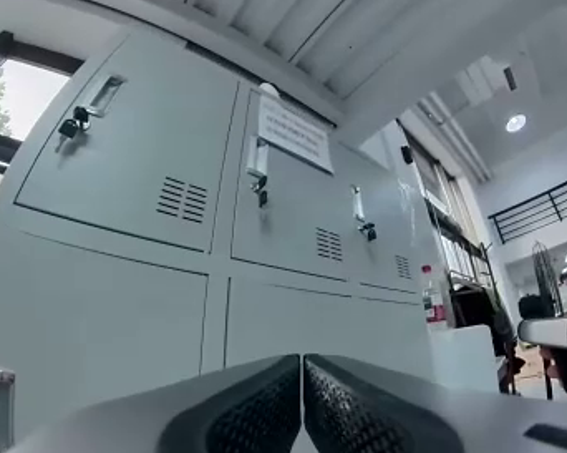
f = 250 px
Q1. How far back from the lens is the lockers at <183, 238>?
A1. 0.331 m

